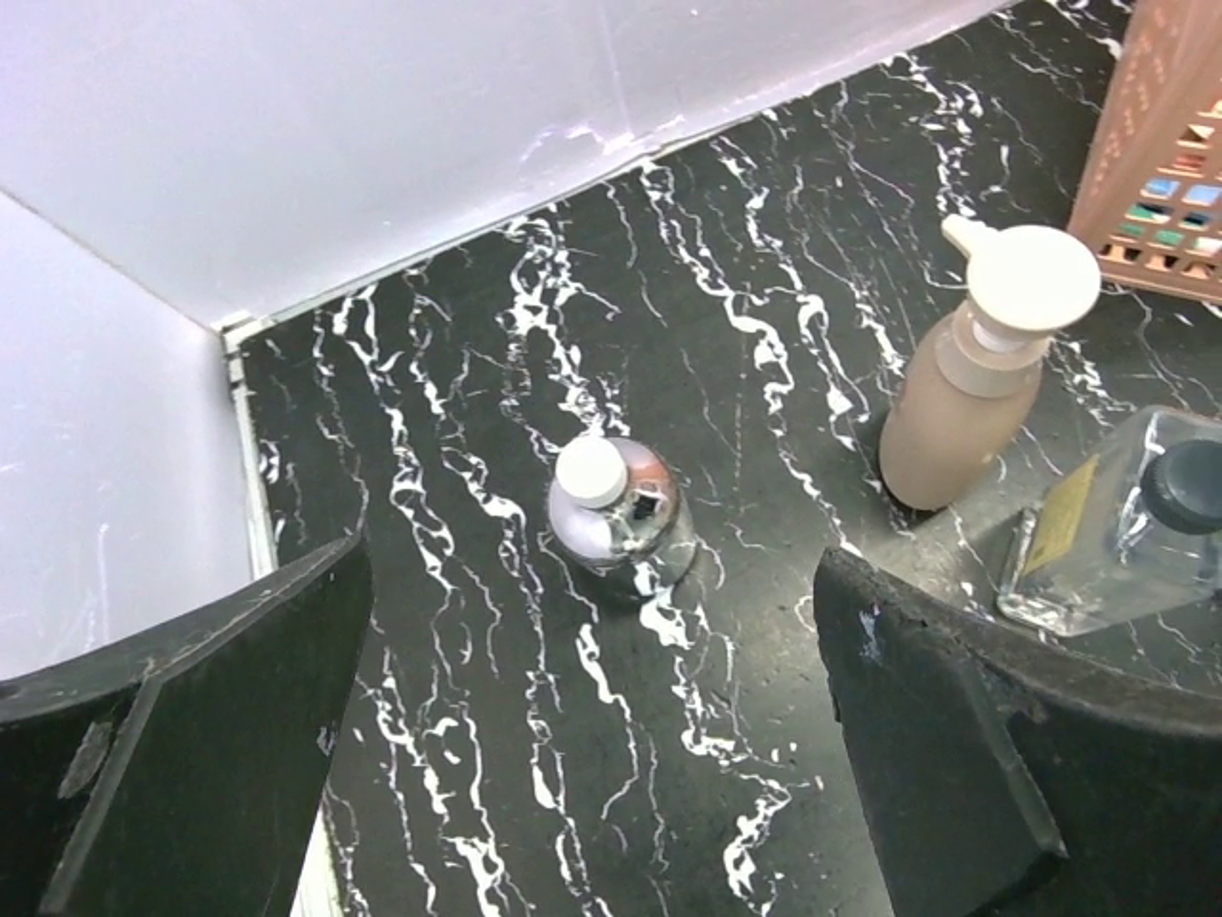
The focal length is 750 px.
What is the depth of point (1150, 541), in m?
0.292
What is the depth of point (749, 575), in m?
0.484
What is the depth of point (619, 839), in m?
0.449
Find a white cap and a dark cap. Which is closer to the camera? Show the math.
White cap: pixel (592, 469), depth ≈ 35.0 cm
Dark cap: pixel (1180, 482), depth ≈ 28.3 cm
Comparison: 28.3 < 35.0
Closer: dark cap
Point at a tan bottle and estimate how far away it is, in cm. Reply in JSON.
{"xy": [969, 390], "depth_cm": 34.9}
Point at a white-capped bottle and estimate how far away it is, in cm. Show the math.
Pixel: (617, 507)
Edges: (612, 569), (638, 444)
Apparent size = √((638 - 612)² + (569 - 444)²) = 128 px
Physical size ≈ 6.8 cm
Distance = focal length · physical size / apparent size = 750 · 6.8 / 128 = 39.8 cm
